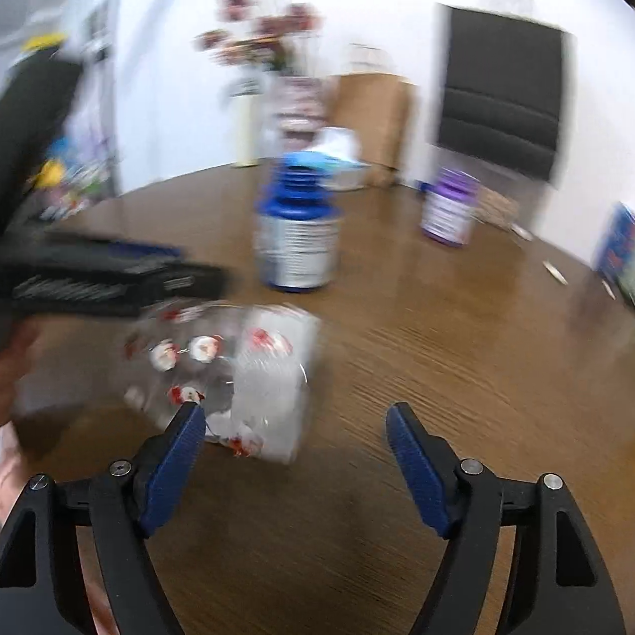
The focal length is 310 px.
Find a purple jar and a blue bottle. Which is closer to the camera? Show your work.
Purple jar: pixel (447, 218), depth ≈ 35.5 cm
Blue bottle: pixel (299, 223), depth ≈ 21.8 cm
Comparison: 21.8 < 35.5
Answer: blue bottle
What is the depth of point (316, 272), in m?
0.252
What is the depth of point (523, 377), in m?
0.191
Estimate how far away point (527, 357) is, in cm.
20.9
